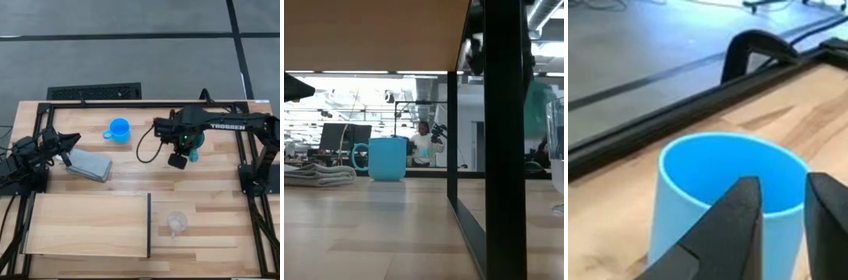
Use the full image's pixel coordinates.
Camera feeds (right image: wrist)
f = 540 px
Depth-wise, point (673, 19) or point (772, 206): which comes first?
Point (772, 206)
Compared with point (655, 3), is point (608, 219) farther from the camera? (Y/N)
N
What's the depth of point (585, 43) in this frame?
319.0 centimetres
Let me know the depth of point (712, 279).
6.5 centimetres
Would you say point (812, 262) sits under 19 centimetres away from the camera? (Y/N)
Y
